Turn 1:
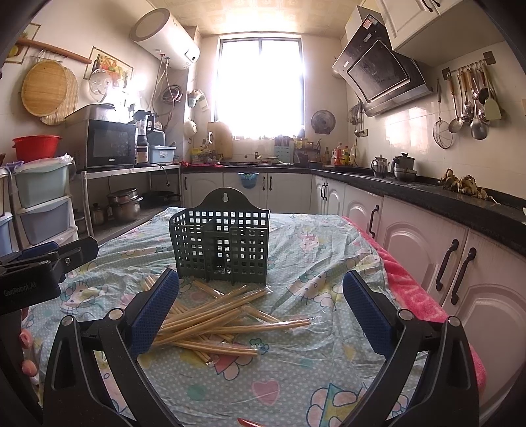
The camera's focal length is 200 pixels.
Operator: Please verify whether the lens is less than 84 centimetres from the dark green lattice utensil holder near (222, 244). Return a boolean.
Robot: True
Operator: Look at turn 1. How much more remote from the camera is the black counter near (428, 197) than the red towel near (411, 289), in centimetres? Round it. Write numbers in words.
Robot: Six centimetres.
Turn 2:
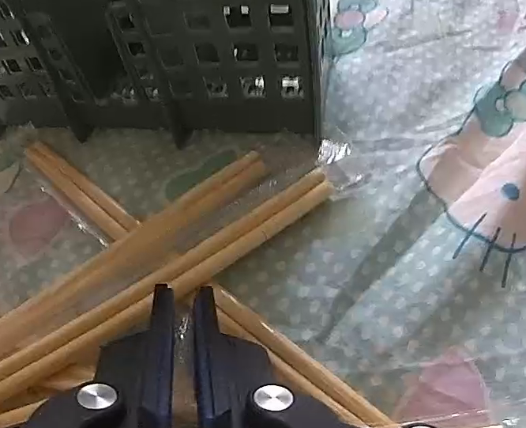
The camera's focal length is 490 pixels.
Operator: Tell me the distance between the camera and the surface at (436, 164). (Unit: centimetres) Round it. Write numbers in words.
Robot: Seventeen centimetres.
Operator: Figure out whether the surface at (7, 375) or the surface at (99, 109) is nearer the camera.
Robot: The surface at (7, 375).
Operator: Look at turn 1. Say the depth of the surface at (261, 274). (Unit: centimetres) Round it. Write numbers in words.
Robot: Thirty-four centimetres.
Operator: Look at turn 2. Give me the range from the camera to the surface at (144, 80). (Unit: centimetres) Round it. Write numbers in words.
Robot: Eighteen centimetres.
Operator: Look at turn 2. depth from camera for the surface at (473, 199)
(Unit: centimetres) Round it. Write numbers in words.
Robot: Sixteen centimetres.
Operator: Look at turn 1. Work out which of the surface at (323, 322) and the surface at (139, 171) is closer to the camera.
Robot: The surface at (323, 322).
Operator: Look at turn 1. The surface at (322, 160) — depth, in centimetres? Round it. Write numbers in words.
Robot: Two hundred thirteen centimetres.
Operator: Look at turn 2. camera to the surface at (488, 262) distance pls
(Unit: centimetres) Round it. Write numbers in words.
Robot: Fourteen centimetres.
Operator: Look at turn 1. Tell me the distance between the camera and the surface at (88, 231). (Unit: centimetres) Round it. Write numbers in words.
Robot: Seventy-two centimetres.
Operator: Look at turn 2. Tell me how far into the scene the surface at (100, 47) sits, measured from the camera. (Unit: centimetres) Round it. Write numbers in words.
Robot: Seventeen centimetres.
